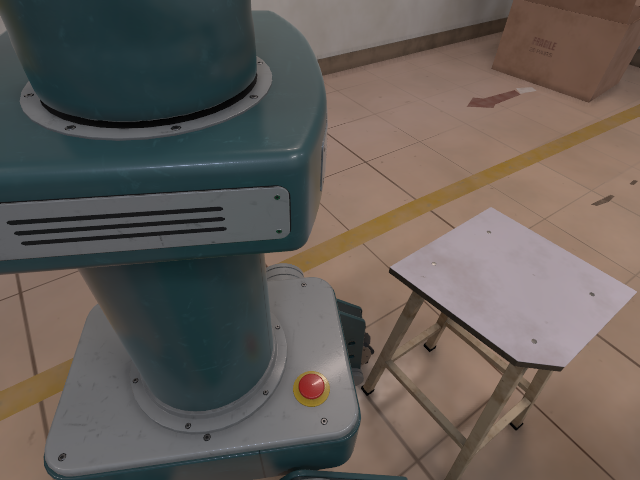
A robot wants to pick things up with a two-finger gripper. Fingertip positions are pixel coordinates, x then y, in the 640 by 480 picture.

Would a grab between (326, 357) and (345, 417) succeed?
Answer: No

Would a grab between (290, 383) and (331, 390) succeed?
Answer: Yes

